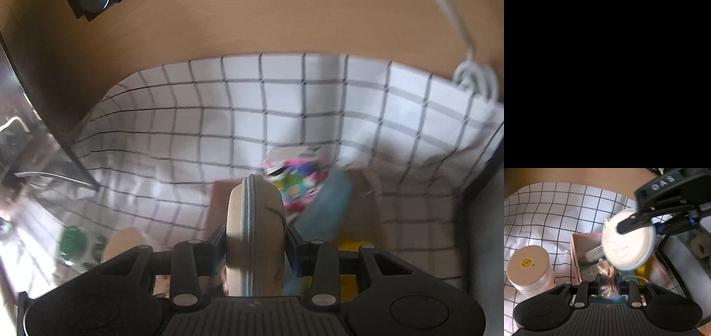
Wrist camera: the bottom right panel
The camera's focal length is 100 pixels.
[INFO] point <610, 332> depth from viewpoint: 0.036 m
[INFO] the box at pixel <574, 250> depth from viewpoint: 0.183 m
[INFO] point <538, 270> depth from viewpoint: 0.095 m
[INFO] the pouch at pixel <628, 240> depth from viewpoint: 0.148 m
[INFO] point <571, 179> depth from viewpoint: 0.201 m
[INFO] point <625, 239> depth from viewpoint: 0.151 m
